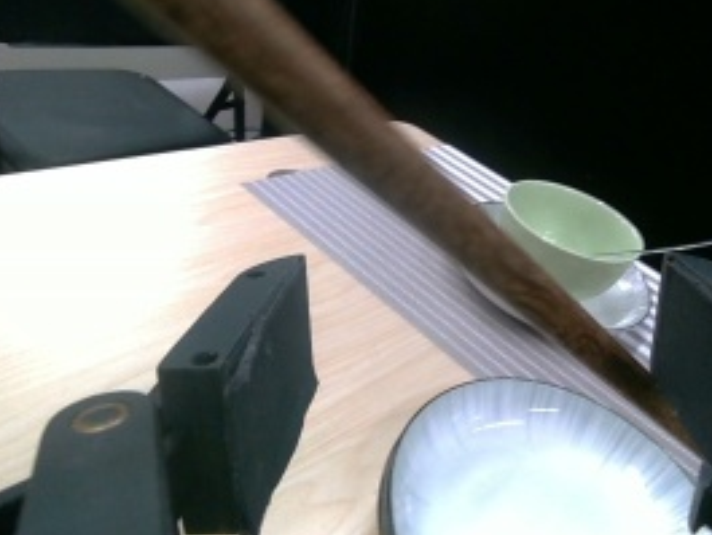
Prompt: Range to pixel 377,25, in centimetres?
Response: 156.0 cm

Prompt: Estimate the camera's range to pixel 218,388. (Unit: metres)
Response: 0.069 m

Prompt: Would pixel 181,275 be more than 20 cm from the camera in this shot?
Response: Yes

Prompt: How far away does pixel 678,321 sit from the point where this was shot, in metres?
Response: 0.086 m

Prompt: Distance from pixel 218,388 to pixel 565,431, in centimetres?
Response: 31.4 cm

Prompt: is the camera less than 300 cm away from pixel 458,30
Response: Yes

